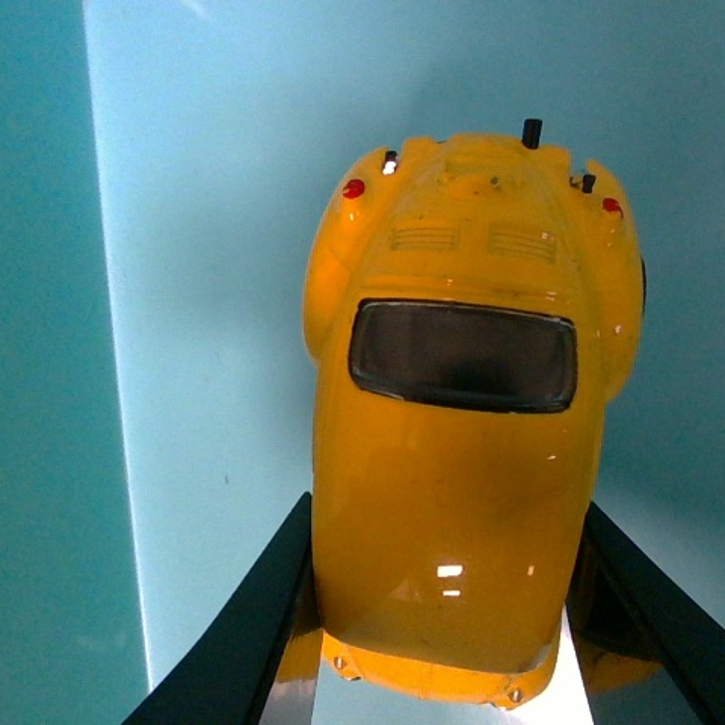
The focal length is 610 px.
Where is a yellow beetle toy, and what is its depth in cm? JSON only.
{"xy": [455, 453], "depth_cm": 7.1}
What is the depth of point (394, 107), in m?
0.126
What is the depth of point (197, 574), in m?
0.145
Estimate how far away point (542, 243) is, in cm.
7.4
